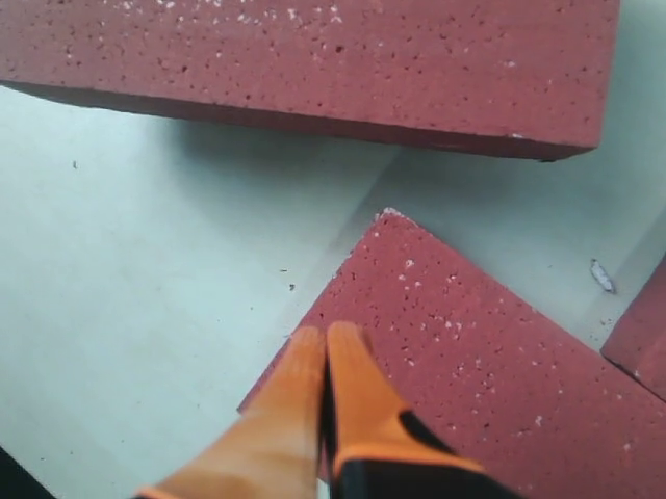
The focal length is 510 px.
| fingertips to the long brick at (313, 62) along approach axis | 4 in |
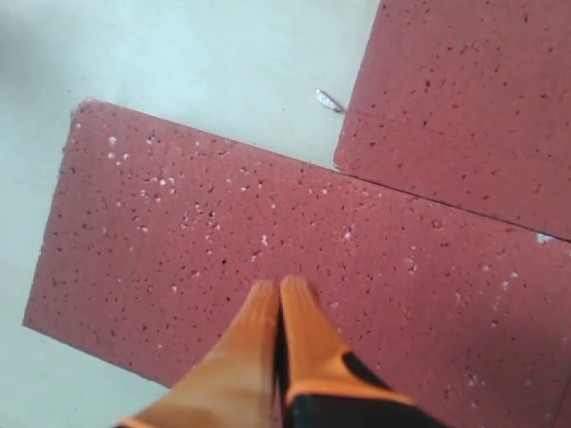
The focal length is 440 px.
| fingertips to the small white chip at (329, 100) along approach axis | 5 in |
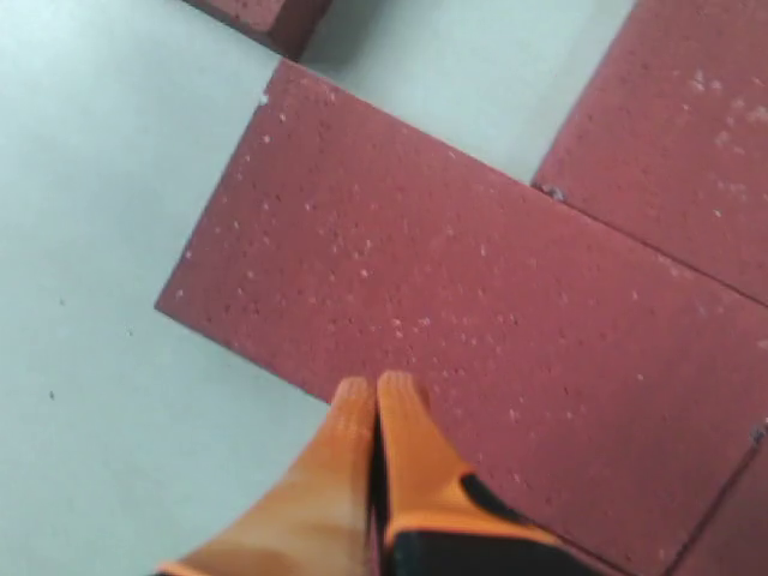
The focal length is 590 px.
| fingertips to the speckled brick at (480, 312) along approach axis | 4 in |
